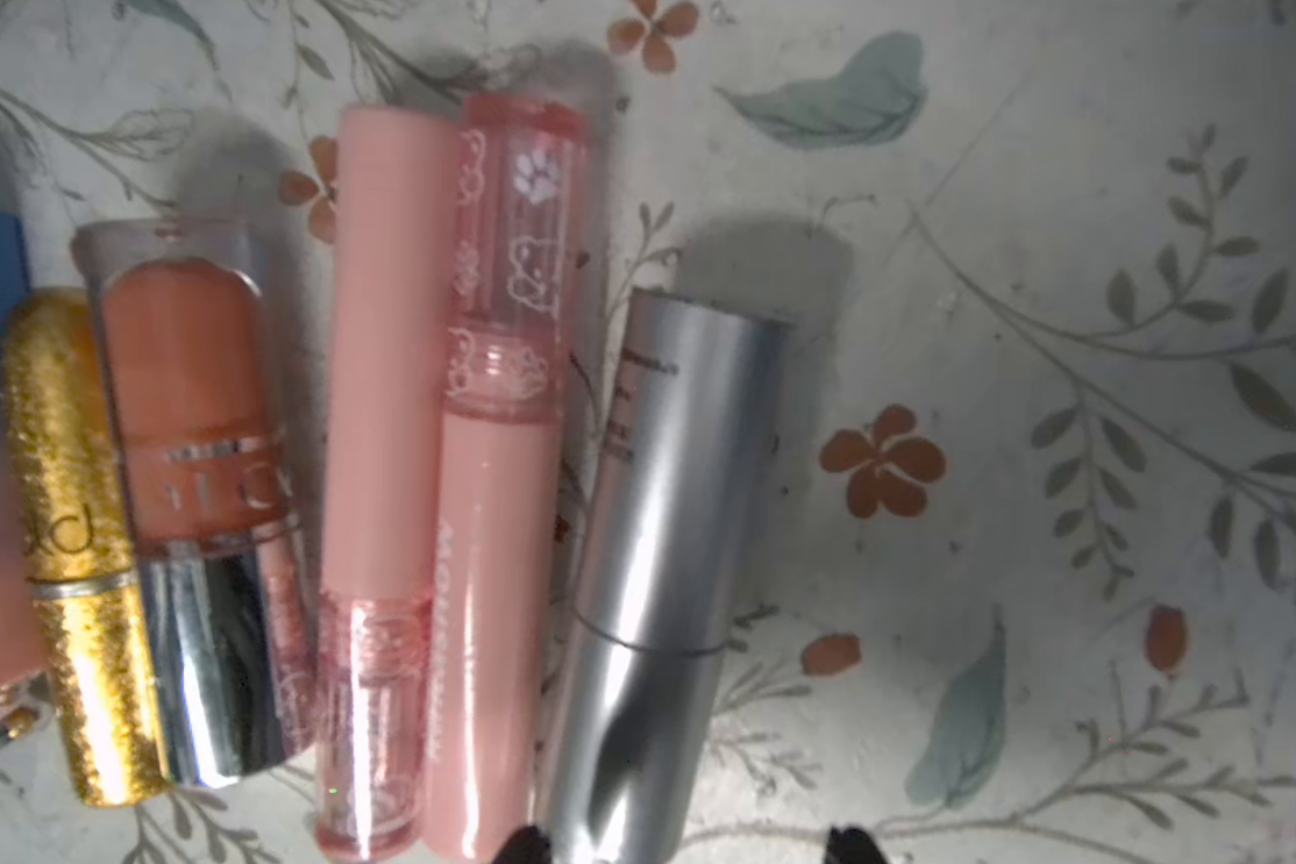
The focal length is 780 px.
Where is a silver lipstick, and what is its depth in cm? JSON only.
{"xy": [669, 580], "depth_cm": 10.2}
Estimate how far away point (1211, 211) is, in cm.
10.7
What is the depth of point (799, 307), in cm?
11.5
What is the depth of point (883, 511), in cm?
11.8
